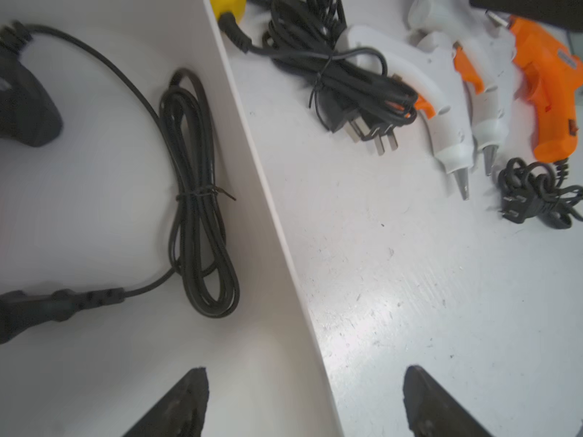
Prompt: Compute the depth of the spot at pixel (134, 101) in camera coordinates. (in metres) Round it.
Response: About 0.16 m

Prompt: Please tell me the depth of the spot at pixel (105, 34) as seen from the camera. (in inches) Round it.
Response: About 6 in

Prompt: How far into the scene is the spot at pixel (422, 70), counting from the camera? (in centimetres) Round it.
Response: About 21 cm

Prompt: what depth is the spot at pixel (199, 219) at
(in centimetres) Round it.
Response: About 14 cm

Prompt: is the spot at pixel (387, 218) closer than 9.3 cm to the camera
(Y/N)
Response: N

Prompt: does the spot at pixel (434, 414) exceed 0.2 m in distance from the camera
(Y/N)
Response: N

